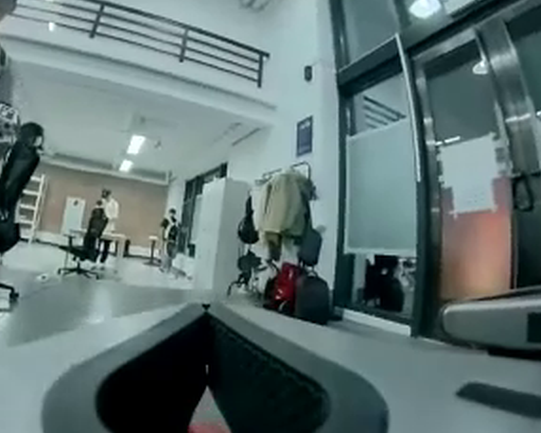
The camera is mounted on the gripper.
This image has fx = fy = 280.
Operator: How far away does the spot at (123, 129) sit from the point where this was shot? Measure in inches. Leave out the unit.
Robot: 186.0
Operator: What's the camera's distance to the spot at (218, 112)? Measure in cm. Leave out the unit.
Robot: 376.4
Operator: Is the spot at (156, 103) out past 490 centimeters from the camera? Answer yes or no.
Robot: no
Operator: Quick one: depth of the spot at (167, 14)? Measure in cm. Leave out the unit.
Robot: 351.1
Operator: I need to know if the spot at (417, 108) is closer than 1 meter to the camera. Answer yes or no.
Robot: no
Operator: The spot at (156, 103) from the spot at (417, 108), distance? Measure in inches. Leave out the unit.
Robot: 137.0
